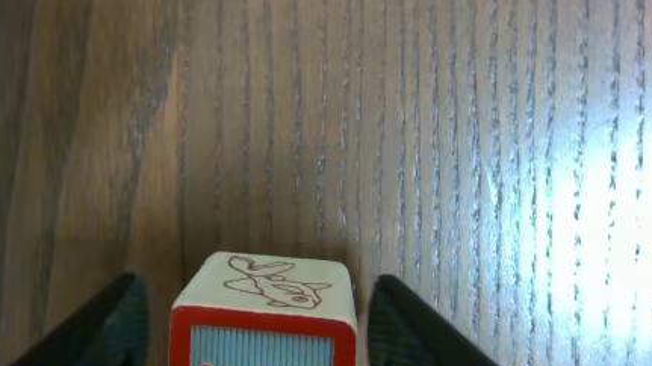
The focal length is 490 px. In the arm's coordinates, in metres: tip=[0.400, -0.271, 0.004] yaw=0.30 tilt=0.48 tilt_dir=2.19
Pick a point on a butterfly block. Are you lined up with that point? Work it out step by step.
Butterfly block: pixel (265, 319)
Where the gripper would land: (248, 300)
Gap right in the picture ≈ 0.005 m
Gap up in the picture ≈ 0.004 m
Picture right, in the arm's axes = (cos(yaw), sin(yaw)) = (cos(0.30), sin(0.30)) = (0.955, 0.296)
Picture up, in the arm's axes = (-sin(yaw), cos(yaw)) = (-0.296, 0.955)
Move = gap right * picture right + gap up * picture up = 0.005 * (0.955, 0.296) + 0.004 * (-0.296, 0.955) = (0.004, 0.005) m
Goal = tip + move = (0.400, -0.271) + (0.004, 0.005) = (0.404, -0.266) m
Length of the move = sqrt(0.004^2 + 0.005^2) = 0.006 m
Lined up (within 0.02 m)? 0.006 < 0.02, so yes
